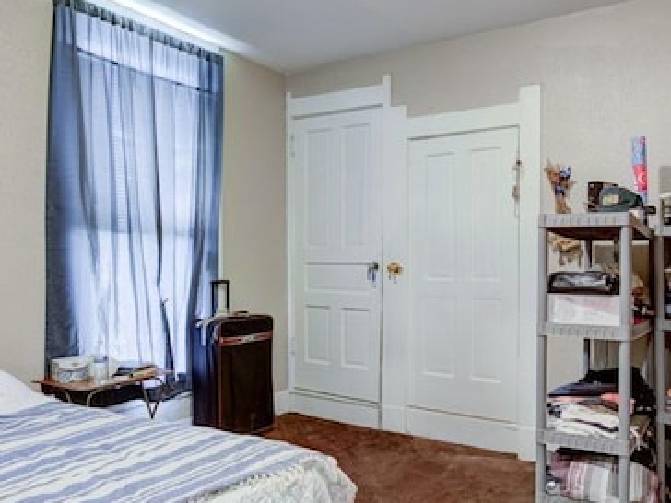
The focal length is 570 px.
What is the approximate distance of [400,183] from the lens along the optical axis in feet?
12.4

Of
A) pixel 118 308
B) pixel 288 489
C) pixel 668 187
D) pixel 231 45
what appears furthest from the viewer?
pixel 231 45

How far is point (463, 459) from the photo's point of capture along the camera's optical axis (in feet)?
10.4

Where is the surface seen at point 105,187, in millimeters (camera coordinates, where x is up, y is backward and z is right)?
(327, -3305, -1182)

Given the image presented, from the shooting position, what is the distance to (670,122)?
278 centimetres

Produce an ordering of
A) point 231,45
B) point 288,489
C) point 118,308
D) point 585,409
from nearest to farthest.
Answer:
point 288,489 < point 585,409 < point 118,308 < point 231,45

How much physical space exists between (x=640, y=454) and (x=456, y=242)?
1705mm

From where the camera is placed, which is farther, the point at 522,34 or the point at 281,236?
the point at 281,236

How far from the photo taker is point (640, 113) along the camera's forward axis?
288cm

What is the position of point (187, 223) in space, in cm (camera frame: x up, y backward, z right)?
(16, -370, -87)

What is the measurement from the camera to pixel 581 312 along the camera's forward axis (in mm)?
2142

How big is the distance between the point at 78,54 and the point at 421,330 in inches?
94.7

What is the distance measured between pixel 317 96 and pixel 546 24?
1.66 meters

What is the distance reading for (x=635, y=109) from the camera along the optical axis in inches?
114

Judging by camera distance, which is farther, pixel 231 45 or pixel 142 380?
pixel 231 45

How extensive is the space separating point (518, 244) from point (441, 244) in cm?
53

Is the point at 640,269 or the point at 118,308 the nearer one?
the point at 640,269

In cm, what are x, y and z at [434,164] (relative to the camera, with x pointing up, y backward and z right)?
(55, -365, 64)

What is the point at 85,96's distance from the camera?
3.24m

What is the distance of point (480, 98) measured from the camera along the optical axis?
136 inches

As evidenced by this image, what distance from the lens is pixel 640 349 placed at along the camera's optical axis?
9.08 feet

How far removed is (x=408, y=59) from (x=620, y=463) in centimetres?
278

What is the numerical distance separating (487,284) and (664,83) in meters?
1.44
